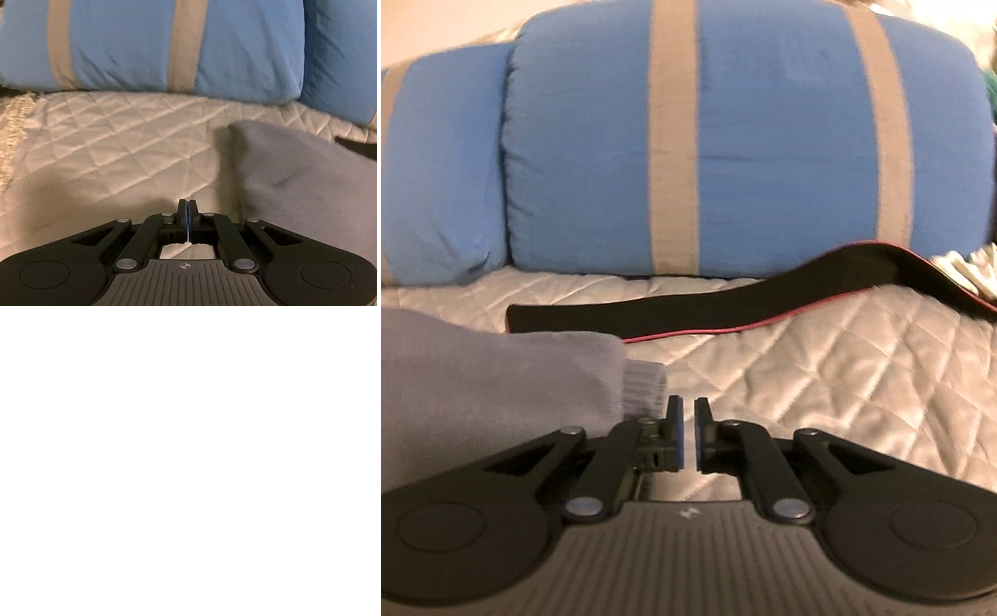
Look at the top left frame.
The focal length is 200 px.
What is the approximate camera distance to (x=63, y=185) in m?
0.220

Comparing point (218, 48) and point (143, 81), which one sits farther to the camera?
point (143, 81)

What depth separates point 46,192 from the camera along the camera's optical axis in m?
0.211

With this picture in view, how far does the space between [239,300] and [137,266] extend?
0.113ft

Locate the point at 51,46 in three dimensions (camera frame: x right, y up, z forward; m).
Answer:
(-0.230, 0.181, 0.243)

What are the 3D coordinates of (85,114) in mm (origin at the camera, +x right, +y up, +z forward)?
(-168, 63, 293)

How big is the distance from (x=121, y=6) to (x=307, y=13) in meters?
0.300

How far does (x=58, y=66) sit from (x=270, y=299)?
38.1cm

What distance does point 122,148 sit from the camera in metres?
0.260

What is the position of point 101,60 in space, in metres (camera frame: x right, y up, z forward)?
(-0.135, 0.146, 0.267)

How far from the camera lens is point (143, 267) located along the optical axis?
59 millimetres

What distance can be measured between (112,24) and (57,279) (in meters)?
0.308

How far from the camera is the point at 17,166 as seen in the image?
0.230 m

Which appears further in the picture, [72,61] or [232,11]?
[72,61]

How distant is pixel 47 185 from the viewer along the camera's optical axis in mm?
217

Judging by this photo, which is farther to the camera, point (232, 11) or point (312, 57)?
point (312, 57)

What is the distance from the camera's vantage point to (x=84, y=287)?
0.045 metres

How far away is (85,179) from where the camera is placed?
0.751 feet

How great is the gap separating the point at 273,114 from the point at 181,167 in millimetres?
178

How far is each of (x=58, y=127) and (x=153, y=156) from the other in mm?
175

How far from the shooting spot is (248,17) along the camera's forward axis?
231 mm
